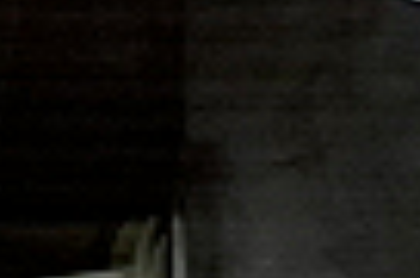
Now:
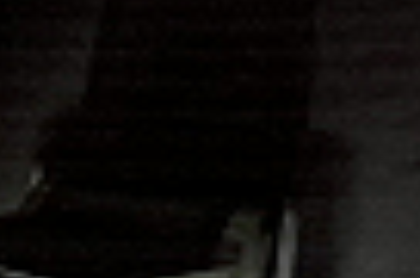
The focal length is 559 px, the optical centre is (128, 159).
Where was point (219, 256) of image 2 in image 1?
[107, 263]
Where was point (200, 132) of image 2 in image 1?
[89, 159]
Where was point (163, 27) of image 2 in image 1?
[45, 65]
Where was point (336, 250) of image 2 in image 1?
[226, 252]
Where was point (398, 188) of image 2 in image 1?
[272, 186]
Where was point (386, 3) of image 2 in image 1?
[239, 23]
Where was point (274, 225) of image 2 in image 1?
[167, 230]
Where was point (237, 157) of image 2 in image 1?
[125, 177]
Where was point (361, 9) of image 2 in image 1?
[219, 30]
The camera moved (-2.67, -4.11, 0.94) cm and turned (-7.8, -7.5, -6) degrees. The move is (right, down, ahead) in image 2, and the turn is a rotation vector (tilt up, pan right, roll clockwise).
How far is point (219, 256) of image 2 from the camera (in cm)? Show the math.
Match in image 1: (107, 263)
Lens distortion: small
With the camera's turn undone = (107, 263) rotated by (7.8, 7.5, 6) degrees = (173, 187)
Disparity in y = 187 − 256 = -69 px
Pixels from centre = 187 − 159 = 28 px
Depth = (focal length × move down − pixels from centre × move ahead) ÷ disparity = (559 × (-4.11) − 28 × 0.94) ÷ (-69) = (-2297.49 − 26.32) ÷ (-69) = -2323.81 ÷ (-69) = 33.7 cm
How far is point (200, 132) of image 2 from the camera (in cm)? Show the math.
Match in image 1: (89, 159)
Lens distortion: small
With the camera's turn undone = (89, 159) rotated by (7.8, 7.5, 6) degrees = (166, 82)
Disparity in y = 82 − 132 = -50 px
Pixels from centre = 82 − 159 = -77 px
Depth = (focal length × move down − pixels from centre × move ahead) ÷ disparity = (559 × (-4.11) − (-77) × 0.94) ÷ (-50) = (-2297.49 − (-72.38)) ÷ (-50) = -2225.11 ÷ (-50) = 44.5 cm
